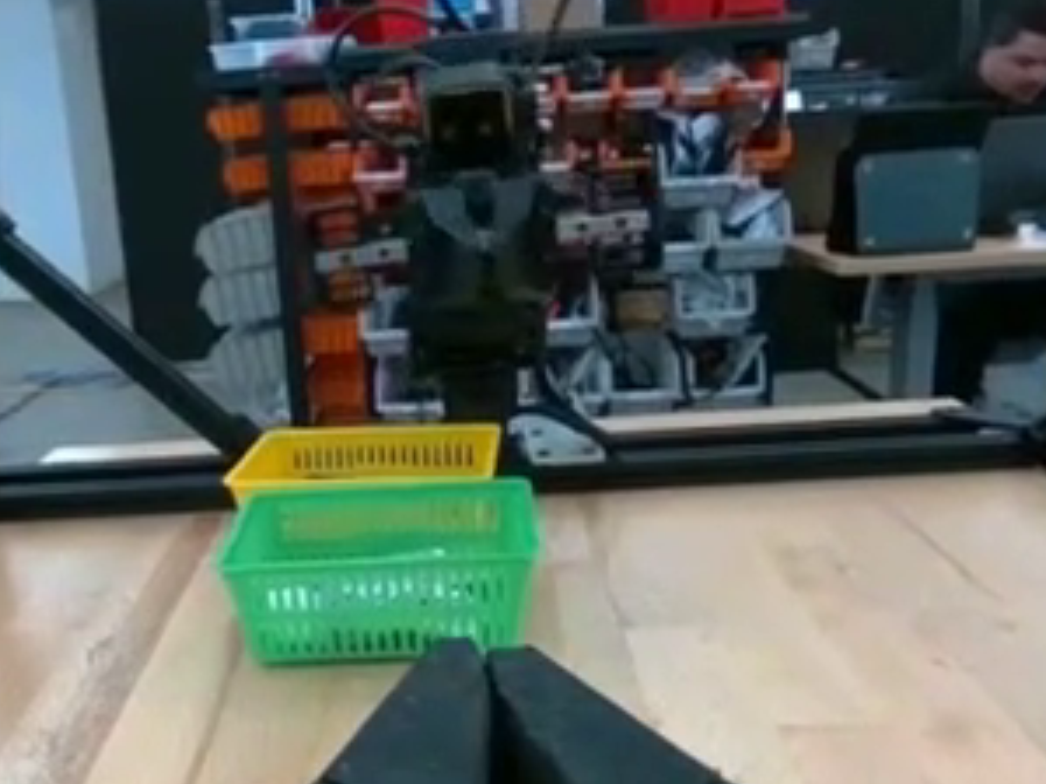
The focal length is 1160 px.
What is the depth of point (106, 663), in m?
0.570
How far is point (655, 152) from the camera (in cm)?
231.6
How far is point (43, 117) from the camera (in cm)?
423.4
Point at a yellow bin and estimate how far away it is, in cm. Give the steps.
Location: (323, 449)
Edge pixels: (234, 468), (499, 441)
Apparent size = sqrt((499 - 234)**2 + (468 - 441)**2) = 266 px
Actual size ~ 16.0 cm
Depth = focal length * actual size / apparent size = 1160 * 16.0 / 266 = 69.8 cm
